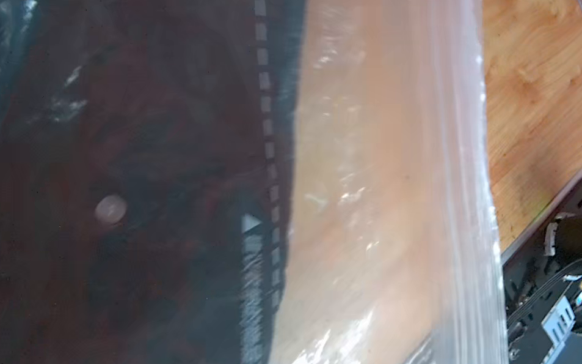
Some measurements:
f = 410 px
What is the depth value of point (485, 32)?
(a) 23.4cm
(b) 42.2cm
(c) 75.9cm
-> b
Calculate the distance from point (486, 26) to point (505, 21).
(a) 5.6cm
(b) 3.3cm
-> b
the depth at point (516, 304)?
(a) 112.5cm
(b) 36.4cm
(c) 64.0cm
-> b
